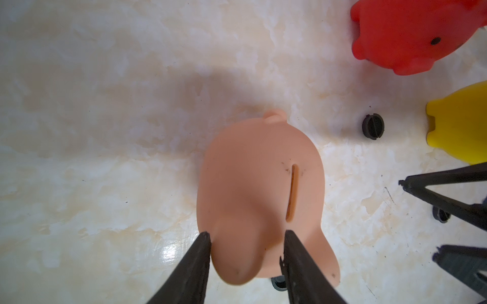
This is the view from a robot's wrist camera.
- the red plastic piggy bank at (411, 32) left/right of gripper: Right.
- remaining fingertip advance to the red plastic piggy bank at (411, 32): 13.9 centimeters.
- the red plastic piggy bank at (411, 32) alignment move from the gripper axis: Right: 16.7 centimeters; up: 10.6 centimeters.
